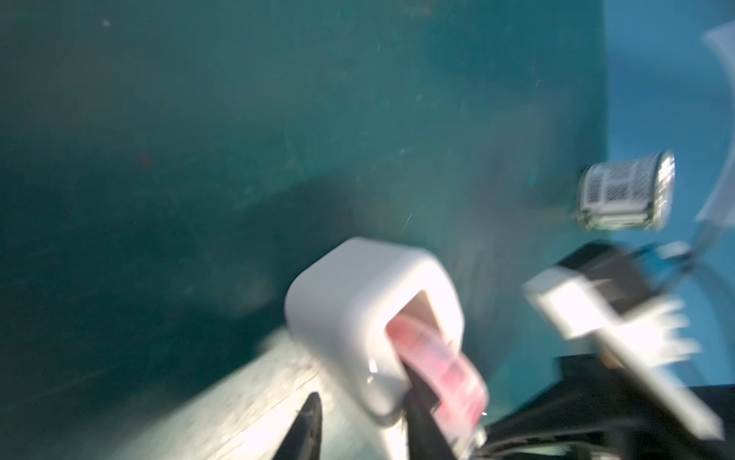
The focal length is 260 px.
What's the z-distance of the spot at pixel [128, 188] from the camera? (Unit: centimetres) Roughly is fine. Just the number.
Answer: 8
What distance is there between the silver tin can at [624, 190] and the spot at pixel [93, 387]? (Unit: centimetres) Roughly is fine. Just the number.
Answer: 42
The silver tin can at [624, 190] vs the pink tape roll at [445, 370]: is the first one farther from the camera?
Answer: Yes.
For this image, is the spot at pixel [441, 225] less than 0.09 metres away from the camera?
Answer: No.
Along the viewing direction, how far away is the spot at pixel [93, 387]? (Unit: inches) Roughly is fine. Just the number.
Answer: 3
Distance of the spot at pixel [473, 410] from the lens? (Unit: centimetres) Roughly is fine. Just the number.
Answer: 10
